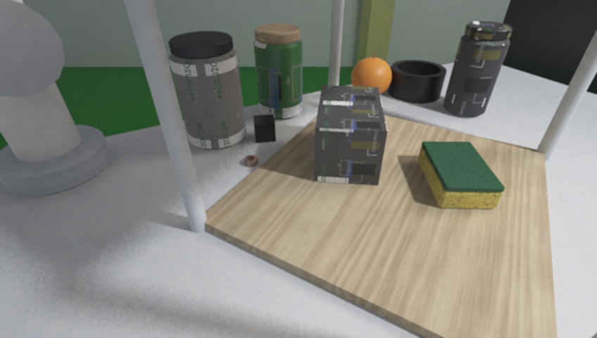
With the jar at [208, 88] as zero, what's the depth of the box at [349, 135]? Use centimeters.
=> -6.1
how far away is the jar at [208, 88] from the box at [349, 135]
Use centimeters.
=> 18.5
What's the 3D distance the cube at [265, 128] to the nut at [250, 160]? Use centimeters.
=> 6.3
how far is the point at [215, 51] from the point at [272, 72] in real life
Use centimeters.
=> 11.2
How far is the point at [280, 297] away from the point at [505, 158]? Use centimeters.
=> 33.7
